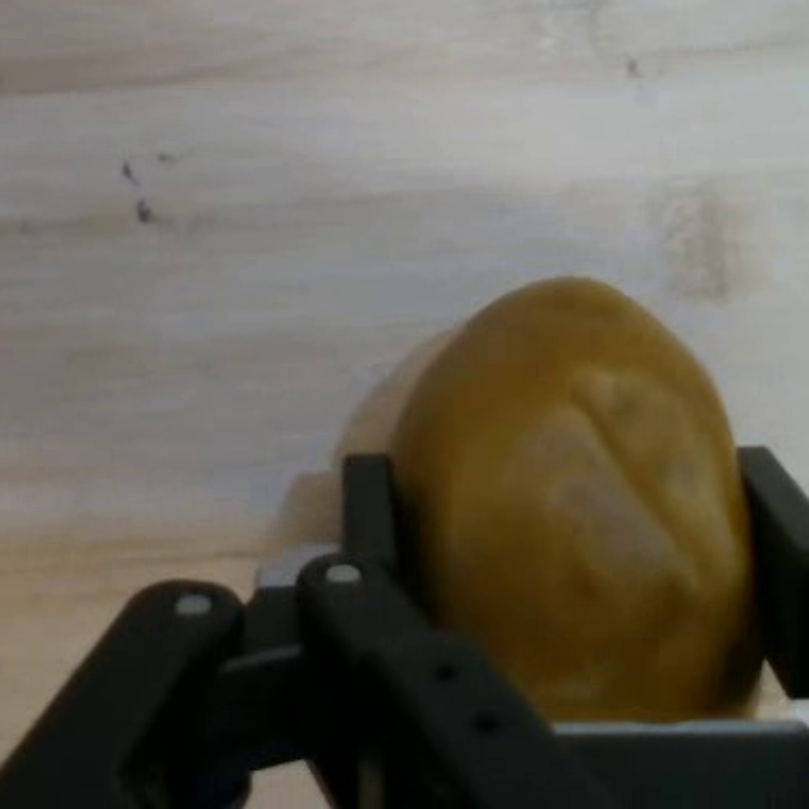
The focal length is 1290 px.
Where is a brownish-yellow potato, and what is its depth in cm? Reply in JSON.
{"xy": [570, 493], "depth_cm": 15.7}
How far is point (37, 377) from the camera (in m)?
0.232
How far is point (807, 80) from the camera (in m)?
0.241
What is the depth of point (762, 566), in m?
0.161
